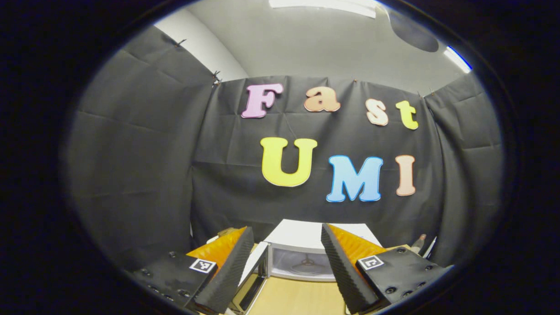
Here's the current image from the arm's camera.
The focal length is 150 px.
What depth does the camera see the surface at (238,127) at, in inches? 38 in
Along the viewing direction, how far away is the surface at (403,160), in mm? 758 mm
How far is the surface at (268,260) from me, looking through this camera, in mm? 447 mm
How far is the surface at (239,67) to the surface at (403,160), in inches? 119 in
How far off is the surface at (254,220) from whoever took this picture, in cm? 81 cm
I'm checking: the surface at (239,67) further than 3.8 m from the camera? No
